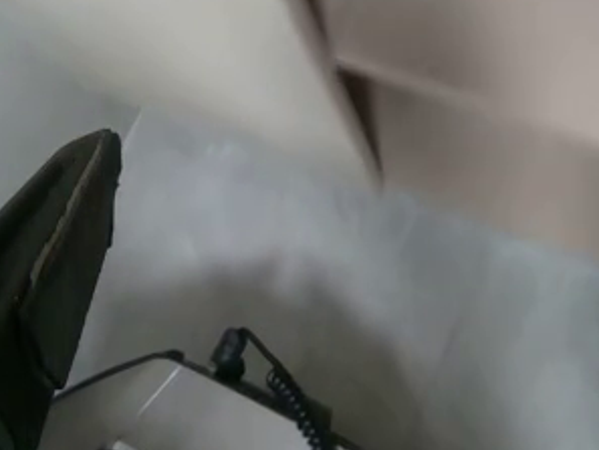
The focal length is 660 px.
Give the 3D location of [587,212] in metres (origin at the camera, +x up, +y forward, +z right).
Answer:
(0.013, 0.674, 0.298)

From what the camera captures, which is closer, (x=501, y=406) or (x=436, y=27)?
(x=436, y=27)

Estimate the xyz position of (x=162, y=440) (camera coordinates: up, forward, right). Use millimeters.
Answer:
(-204, 655, -130)

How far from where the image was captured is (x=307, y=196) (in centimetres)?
91.2

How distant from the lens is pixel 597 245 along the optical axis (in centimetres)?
66.4

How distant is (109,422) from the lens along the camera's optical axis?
67.1 centimetres

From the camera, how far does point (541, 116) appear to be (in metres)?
0.446

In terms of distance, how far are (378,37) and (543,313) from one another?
1.495 ft

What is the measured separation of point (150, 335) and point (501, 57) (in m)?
0.642

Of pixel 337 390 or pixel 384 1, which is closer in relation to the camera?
pixel 384 1

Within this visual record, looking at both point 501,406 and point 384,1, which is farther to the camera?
point 501,406

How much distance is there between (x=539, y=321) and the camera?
0.794 m

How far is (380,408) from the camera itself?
2.712 ft

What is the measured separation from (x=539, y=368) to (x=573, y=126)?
1.407 ft

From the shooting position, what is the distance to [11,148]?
0.825 metres

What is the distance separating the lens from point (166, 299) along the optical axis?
3.069ft

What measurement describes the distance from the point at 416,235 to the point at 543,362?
215mm

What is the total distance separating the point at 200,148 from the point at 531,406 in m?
0.559

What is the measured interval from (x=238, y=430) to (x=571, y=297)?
422mm

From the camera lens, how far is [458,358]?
2.663 ft

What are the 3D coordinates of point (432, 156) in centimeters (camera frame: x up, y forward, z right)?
(7.7, 72.7, 14.8)
